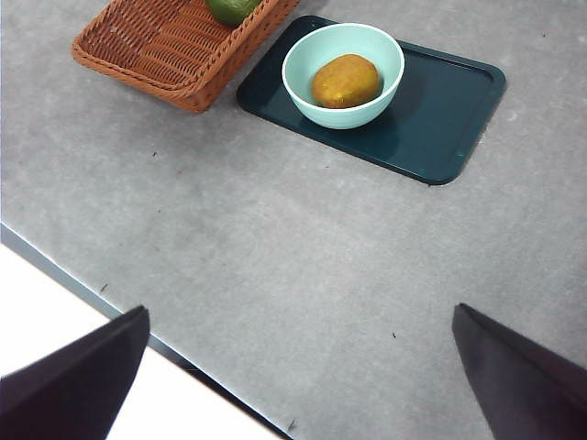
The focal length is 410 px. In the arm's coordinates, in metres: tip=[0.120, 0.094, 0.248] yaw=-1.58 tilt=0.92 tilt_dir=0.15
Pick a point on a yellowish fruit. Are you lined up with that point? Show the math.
Yellowish fruit: at (346, 82)
Spot straight below the gripper: (358, 409)
Offset right in the image: about 0.009 m (as if seen from straight overhead; perspective puts the point's pixel left of the landing spot)
Offset up in the image: about 0.294 m
Image right, in the arm's axes = (cos(yaw), sin(yaw)) = (cos(-1.58), sin(-1.58)) = (-0.009, -1.000)
Image up, in the arm's axes = (-sin(yaw), cos(yaw)) = (1.000, -0.009)
Move = offset right * image right + offset up * image up = 0.009 * (-0.009, -1.000) + 0.294 * (1.000, -0.009) = (0.294, -0.012) m
Target = tip + move = (0.120, 0.094) + (0.294, -0.012) = (0.414, 0.082) m
Distance to move = sqrt(0.294^2 + (-0.012)^2) = 0.294 m
Lined up (within 0.02 m)? 0.294 >= 0.02, so no
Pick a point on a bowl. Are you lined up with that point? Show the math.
Bowl: at (390, 74)
Spot straight below the gripper: (358, 409)
Offset right in the image: about 0.054 m
Offset up in the image: about 0.307 m
Image right, in the arm's axes = (cos(yaw), sin(yaw)) = (cos(-1.58), sin(-1.58)) = (-0.009, -1.000)
Image up, in the arm's axes = (-sin(yaw), cos(yaw)) = (1.000, -0.009)
Move = offset right * image right + offset up * image up = 0.054 * (-0.009, -1.000) + 0.307 * (1.000, -0.009) = (0.307, -0.057) m
Target = tip + move = (0.120, 0.094) + (0.307, -0.057) = (0.427, 0.037) m
Distance to move = sqrt(0.307^2 + (-0.057)^2) = 0.312 m
Lined up (within 0.02 m)? 0.312 >= 0.02, so no
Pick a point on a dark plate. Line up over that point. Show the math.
Dark plate: at (449, 110)
Spot straight below the gripper: (358, 409)
Offset right in the image: about 0.112 m
Offset up in the image: about 0.284 m
Image right, in the arm's axes = (cos(yaw), sin(yaw)) = (cos(-1.58), sin(-1.58)) = (-0.009, -1.000)
Image up, in the arm's axes = (-sin(yaw), cos(yaw)) = (1.000, -0.009)
Move = offset right * image right + offset up * image up = 0.112 * (-0.009, -1.000) + 0.284 * (1.000, -0.009) = (0.283, -0.115) m
Target = tip + move = (0.120, 0.094) + (0.283, -0.115) = (0.403, -0.021) m
Distance to move = sqrt(0.283^2 + (-0.115)^2) = 0.305 m
Lined up to begin with (within 0.02 m)? 0.305 >= 0.02, so no
